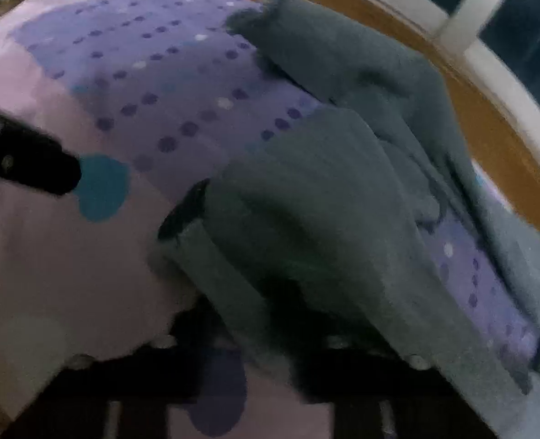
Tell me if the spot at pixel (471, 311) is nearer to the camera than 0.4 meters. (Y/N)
Y

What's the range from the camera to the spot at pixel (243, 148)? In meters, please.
It's 0.183 meters away.

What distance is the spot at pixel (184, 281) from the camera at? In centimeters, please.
13.2 centimeters, roughly.

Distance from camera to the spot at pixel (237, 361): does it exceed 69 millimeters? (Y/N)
Y

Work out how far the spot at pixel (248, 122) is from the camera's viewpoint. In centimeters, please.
That's 19.4 centimeters.

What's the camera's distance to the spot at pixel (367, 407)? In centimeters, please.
6.6 centimeters or so.

